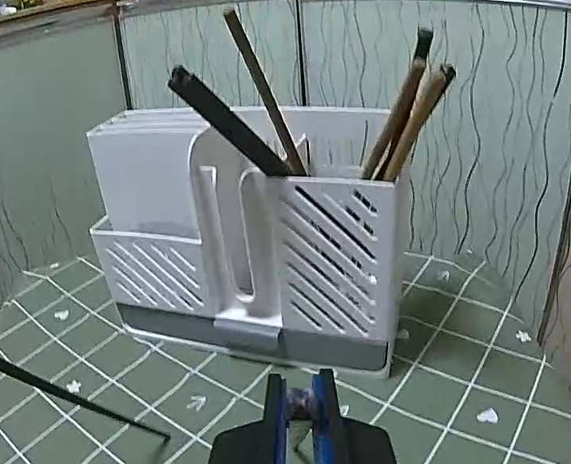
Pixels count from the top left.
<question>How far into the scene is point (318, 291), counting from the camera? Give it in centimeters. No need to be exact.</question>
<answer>34 cm.</answer>
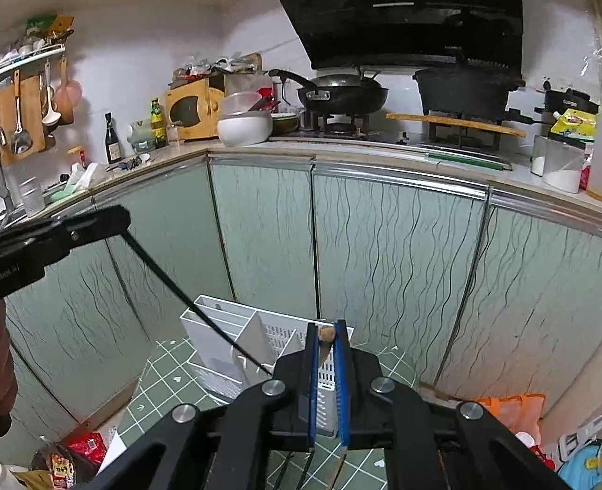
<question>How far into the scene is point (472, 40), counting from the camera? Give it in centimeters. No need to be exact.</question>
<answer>68 cm.</answer>
